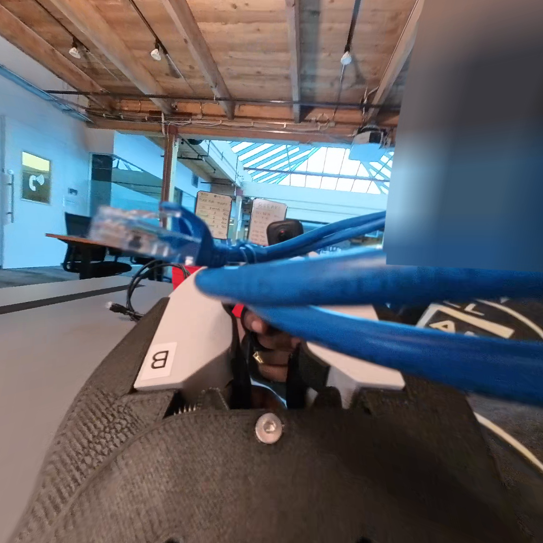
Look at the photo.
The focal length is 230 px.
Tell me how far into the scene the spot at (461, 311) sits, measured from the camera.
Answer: about 0.22 metres
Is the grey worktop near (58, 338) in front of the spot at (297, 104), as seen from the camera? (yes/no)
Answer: yes
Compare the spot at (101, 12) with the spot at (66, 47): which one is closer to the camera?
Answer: the spot at (101, 12)
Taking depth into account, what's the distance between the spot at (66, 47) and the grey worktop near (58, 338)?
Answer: about 5.31 metres
